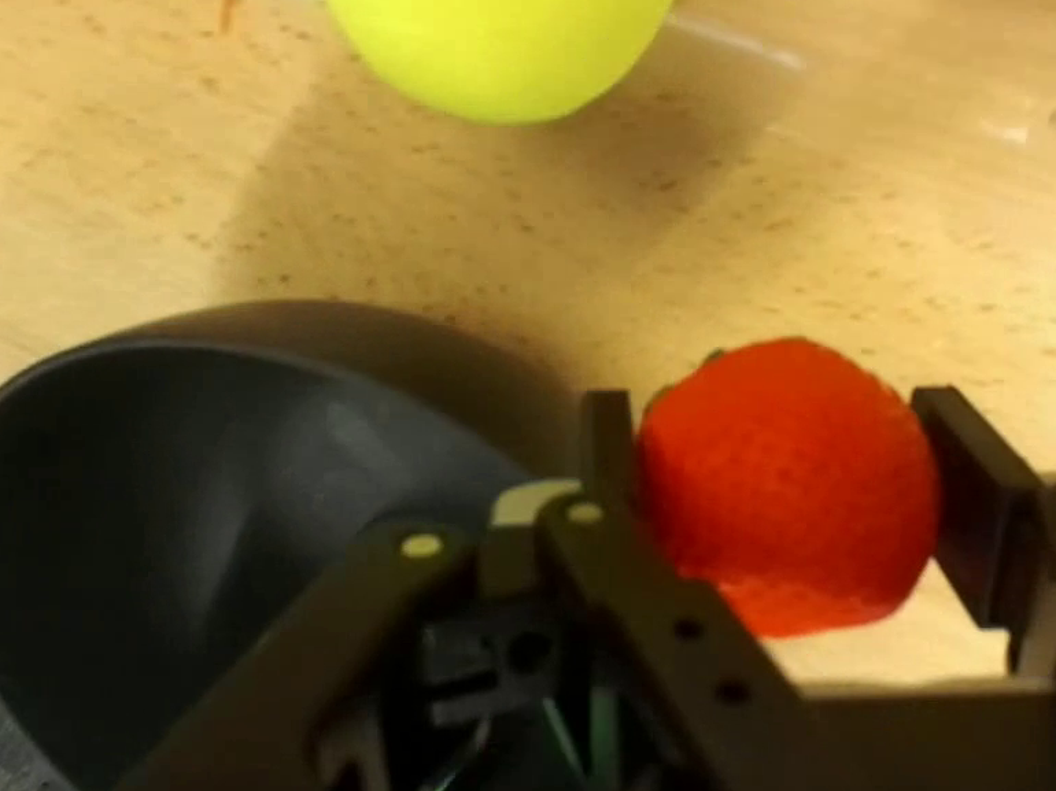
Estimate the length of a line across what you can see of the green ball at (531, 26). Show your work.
Physical span ≈ 5.3 cm
Edges: (342, 26), (660, 26)
Span in the image = 660 - 342 = 318 px
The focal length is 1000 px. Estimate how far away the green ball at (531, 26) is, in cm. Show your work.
Distance = focal length * physical span / span in the image = 1000 * 5.3 / 318 = 16.7 cm
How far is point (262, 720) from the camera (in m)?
0.09
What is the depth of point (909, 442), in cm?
14.5
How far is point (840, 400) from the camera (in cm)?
14.2
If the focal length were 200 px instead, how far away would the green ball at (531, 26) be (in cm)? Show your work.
Distance = focal length * physical span / span in the image = 200 * 5.3 / 318 = 3.3 cm
